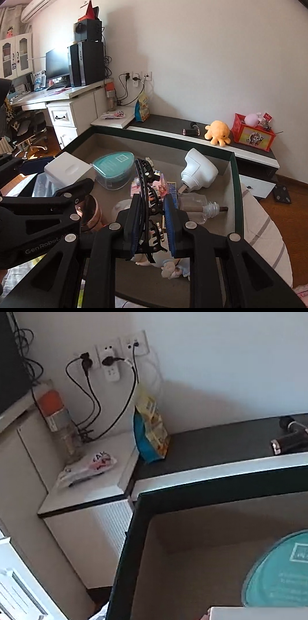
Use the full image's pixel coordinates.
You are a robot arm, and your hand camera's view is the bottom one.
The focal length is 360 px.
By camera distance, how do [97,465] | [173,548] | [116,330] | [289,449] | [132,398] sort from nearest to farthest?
[173,548] < [289,449] < [97,465] < [116,330] < [132,398]

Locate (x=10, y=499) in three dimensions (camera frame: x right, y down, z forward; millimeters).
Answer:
(-400, 67, 934)

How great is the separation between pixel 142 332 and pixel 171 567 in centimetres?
102.4

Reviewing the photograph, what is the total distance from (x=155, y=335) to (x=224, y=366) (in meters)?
0.248

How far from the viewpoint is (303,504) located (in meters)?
0.216

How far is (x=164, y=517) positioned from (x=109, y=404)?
40.83 inches

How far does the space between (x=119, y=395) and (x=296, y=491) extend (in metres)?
1.049

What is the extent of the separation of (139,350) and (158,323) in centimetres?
10.7

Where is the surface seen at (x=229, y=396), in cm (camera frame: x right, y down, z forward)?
(24.0, -23.9, 117.2)

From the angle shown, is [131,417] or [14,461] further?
[131,417]

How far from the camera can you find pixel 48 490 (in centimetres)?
110.1

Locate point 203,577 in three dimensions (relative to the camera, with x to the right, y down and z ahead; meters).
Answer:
(0.031, 0.071, 0.218)

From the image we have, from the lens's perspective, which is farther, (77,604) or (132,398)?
(132,398)

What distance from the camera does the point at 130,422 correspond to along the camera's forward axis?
1252 mm

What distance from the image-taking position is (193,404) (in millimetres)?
1207

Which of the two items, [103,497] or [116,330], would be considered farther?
[116,330]

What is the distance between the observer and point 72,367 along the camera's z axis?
119.1 cm

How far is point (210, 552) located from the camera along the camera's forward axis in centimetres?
23.6

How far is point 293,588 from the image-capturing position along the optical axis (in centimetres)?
15.4

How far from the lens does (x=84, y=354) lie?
116.6cm

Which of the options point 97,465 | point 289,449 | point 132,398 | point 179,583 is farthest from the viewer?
point 132,398

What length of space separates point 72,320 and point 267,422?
0.746 metres

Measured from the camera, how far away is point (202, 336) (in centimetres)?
109.3
